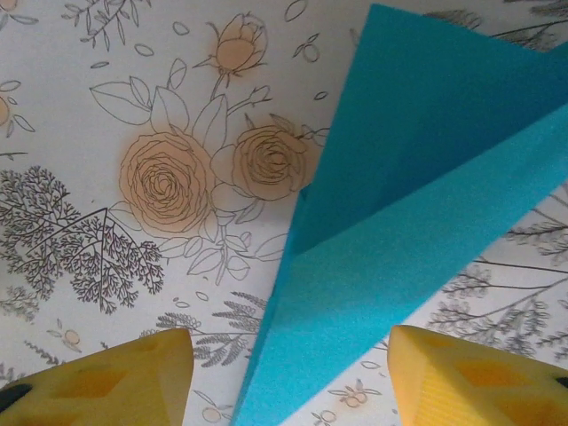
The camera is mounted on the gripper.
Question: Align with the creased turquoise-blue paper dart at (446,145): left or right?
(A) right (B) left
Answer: (A)

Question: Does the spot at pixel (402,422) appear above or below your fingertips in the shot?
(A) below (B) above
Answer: (A)

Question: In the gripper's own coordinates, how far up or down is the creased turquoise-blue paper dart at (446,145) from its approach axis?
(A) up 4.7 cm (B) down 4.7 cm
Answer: (A)

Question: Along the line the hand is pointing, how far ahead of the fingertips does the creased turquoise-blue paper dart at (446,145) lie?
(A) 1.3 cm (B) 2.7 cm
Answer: (B)

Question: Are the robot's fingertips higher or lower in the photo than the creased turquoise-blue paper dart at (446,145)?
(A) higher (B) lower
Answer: (B)

